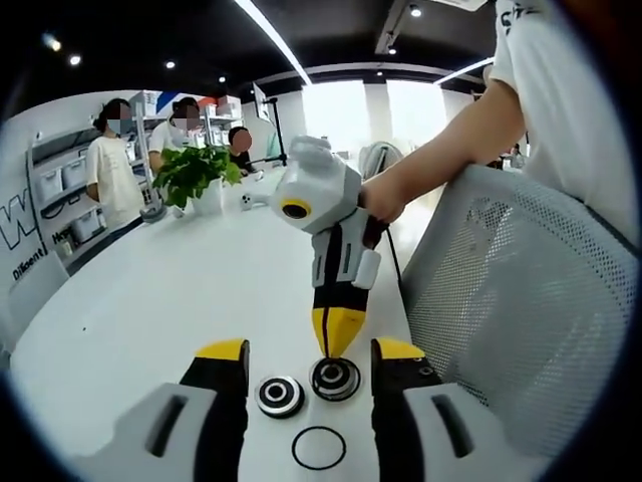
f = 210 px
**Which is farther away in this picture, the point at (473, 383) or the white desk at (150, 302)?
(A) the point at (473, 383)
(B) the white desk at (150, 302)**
(B)

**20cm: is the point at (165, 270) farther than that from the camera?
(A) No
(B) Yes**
(B)

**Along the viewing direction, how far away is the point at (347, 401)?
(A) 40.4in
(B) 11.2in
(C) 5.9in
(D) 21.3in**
(C)

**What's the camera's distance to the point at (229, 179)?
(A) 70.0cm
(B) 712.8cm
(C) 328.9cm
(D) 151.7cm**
(A)

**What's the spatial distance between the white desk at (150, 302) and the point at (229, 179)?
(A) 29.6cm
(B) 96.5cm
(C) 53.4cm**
(C)

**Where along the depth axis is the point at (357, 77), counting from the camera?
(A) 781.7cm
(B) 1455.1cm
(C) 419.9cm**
(C)

